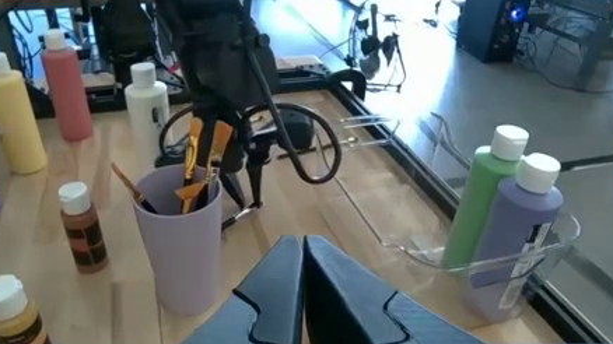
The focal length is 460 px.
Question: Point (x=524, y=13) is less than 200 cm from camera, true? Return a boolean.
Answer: False

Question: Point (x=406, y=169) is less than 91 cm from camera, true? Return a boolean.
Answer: True

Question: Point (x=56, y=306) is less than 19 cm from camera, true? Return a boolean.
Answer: False

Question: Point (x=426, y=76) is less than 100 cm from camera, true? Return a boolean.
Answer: False

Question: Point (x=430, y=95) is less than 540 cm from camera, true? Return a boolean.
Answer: True

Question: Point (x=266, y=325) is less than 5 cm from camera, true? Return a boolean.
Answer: False

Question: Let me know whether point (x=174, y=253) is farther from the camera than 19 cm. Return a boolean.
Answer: True

